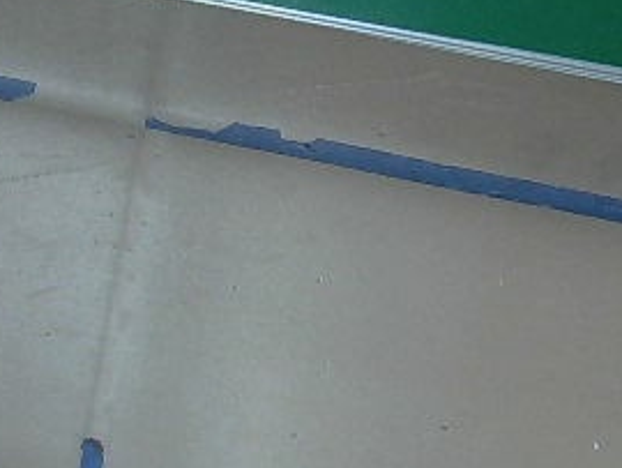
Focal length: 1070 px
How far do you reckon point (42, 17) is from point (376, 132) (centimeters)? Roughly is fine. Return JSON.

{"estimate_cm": 16}

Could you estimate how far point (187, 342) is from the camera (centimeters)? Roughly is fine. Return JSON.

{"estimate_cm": 49}

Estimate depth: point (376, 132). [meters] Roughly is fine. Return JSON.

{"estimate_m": 0.47}

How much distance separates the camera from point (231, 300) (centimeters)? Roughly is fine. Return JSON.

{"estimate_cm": 48}

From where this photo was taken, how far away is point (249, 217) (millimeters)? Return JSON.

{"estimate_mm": 481}

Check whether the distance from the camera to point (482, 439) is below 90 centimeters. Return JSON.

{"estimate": true}

